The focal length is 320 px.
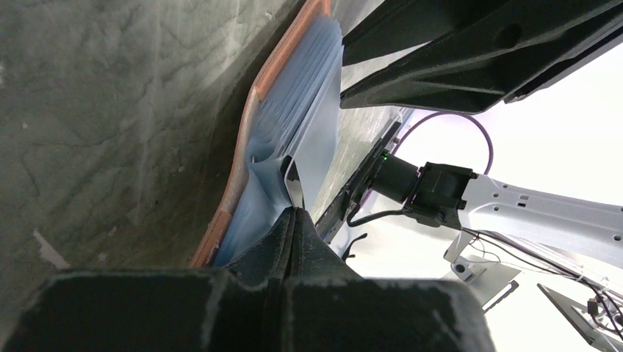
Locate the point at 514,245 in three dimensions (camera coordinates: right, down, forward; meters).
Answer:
(0.500, 0.165, 0.770)

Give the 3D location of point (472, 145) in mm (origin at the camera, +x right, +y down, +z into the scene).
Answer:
(357, -72, 698)

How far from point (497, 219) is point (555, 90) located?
0.333 metres

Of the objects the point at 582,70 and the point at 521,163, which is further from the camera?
the point at 521,163

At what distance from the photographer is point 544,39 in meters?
0.113

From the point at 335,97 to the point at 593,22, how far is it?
0.312 ft

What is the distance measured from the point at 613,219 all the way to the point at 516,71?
0.296m

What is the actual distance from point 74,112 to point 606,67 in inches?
27.27

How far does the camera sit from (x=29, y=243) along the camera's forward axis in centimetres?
7.6

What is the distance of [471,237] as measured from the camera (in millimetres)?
852

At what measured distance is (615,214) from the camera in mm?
323

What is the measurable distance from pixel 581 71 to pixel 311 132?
2.013 ft

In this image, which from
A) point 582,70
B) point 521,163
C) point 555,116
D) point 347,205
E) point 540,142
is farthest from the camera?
point 521,163

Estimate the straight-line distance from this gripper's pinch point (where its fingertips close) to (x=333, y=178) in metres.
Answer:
0.182

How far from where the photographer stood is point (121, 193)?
0.093 metres

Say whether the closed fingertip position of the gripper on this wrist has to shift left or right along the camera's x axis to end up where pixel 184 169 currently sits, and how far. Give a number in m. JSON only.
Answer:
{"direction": "left", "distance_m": 0.039}

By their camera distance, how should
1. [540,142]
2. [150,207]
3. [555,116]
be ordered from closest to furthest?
1. [150,207]
2. [555,116]
3. [540,142]

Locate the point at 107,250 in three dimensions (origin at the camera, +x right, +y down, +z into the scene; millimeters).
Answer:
(-64, 23, 99)

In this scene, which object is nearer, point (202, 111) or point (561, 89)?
point (202, 111)

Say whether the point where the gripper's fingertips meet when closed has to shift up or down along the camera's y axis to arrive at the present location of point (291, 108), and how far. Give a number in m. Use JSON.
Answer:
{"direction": "up", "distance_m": 0.043}

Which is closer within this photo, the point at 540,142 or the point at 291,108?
the point at 291,108

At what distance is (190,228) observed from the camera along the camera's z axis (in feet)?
0.443

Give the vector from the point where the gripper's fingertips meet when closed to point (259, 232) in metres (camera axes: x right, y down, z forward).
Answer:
(-0.013, 0.003, -0.033)

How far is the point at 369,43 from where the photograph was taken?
6.45 inches

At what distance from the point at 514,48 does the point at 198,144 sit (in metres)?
0.123

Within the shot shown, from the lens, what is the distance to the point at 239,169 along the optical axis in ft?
0.345

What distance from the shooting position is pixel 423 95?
6.76 inches
